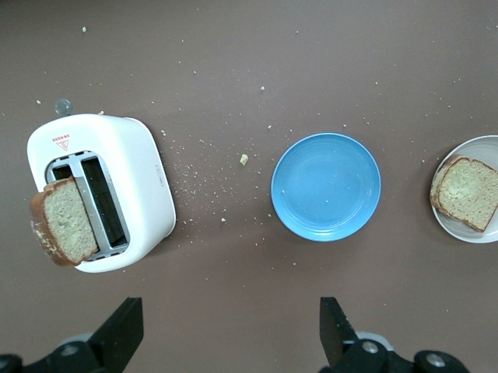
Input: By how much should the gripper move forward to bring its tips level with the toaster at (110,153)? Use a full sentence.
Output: Along the tool axis, the toaster sits beyond the tool tip by 245 millimeters.
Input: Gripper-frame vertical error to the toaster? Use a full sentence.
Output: According to the wrist camera, the toaster sits relative to the claw's center line at 90 millimeters up.
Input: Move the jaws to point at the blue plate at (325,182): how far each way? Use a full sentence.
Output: Lining up the fingers on the blue plate means moving them 146 millimeters right and 42 millimeters up.
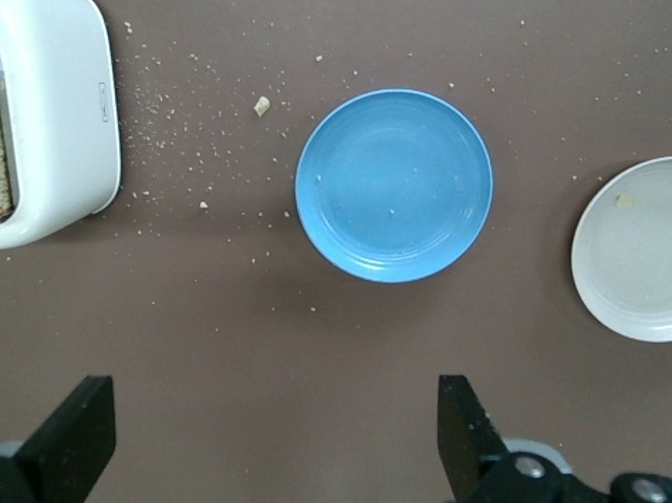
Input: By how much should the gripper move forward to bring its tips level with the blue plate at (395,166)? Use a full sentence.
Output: Along the tool axis, the blue plate sits beyond the tool tip by 408 millimeters.
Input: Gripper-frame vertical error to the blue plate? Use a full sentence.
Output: According to the wrist camera, the blue plate sits relative to the claw's center line at 40 millimeters up.
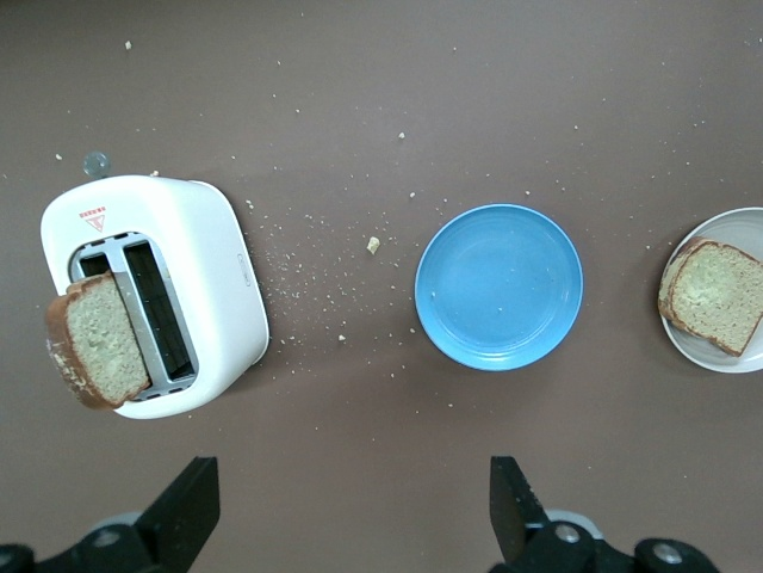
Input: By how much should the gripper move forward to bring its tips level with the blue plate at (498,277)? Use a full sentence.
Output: Along the tool axis, the blue plate sits beyond the tool tip by 398 millimeters.
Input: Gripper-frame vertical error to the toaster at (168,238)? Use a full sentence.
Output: According to the wrist camera, the toaster sits relative to the claw's center line at 88 millimeters up.
